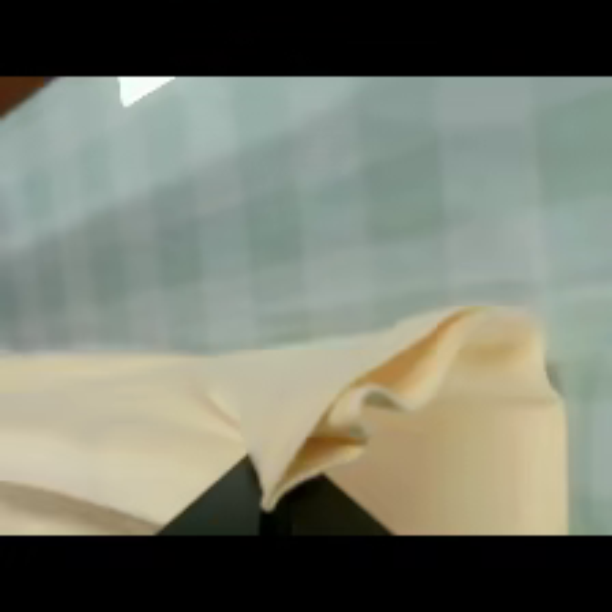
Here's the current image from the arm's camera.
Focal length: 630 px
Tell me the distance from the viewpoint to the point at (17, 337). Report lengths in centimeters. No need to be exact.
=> About 53 centimeters
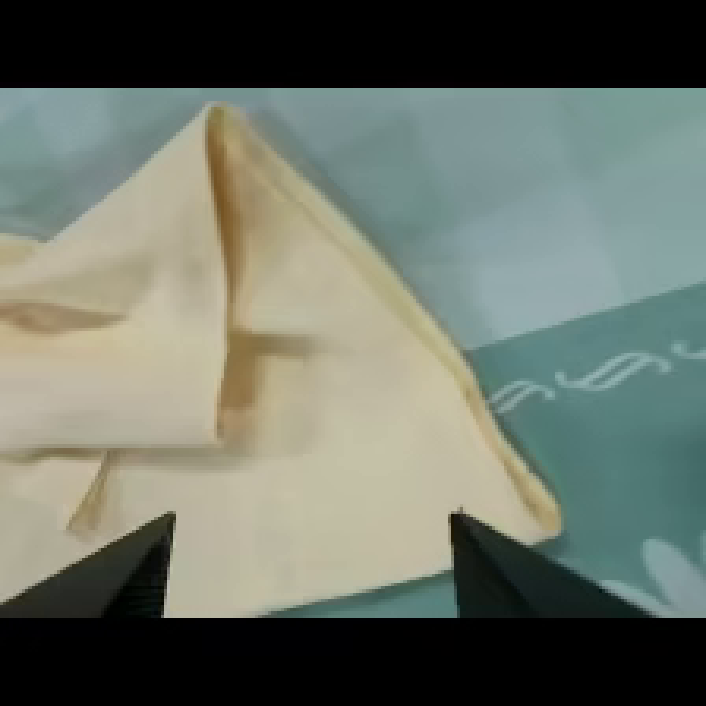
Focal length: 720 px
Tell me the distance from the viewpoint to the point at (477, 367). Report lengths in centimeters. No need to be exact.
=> About 25 centimeters
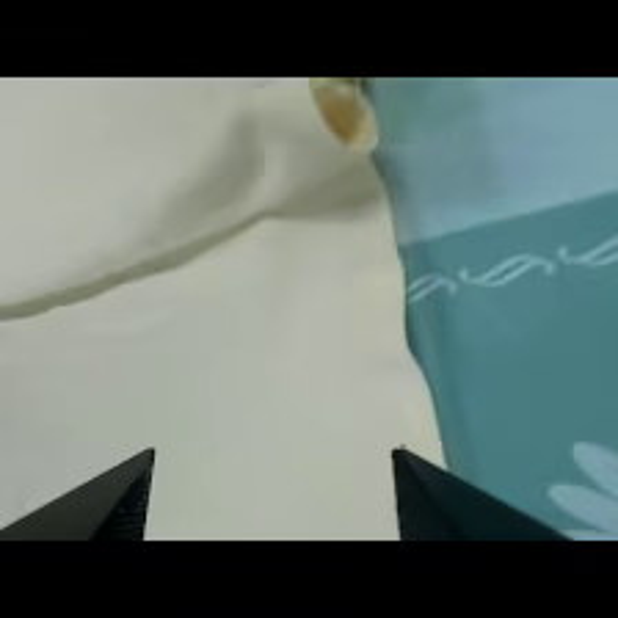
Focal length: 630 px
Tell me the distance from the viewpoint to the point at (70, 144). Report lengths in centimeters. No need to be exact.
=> About 33 centimeters
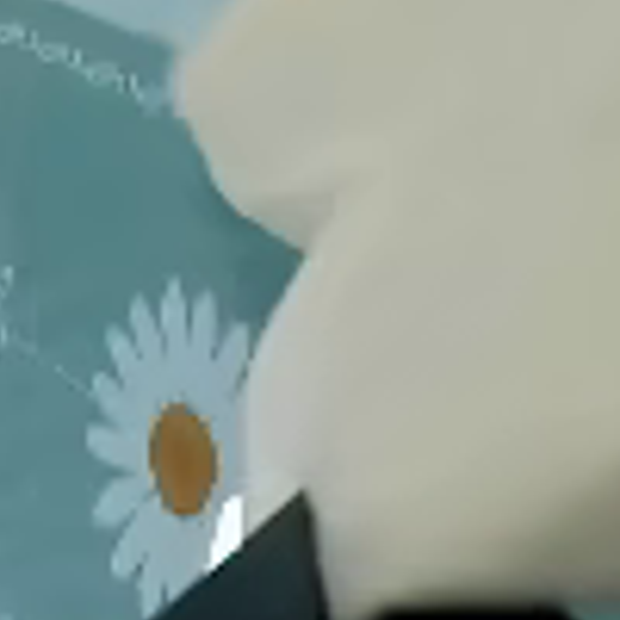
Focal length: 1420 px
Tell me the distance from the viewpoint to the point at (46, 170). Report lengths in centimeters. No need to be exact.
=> About 57 centimeters
